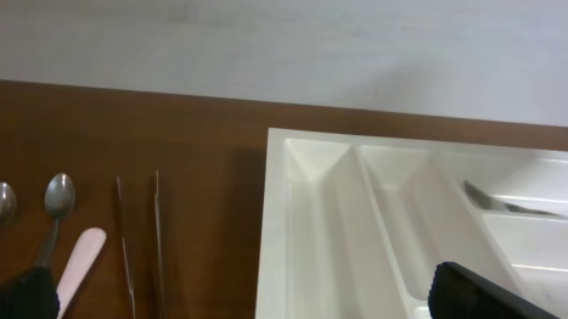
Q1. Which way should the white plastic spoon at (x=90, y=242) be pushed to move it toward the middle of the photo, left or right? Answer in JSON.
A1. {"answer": "right"}

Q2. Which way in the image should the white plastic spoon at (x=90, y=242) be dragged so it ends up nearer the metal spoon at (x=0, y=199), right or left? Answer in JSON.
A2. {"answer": "left"}

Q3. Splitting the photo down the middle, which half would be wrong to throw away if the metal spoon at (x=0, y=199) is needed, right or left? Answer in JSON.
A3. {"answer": "left"}

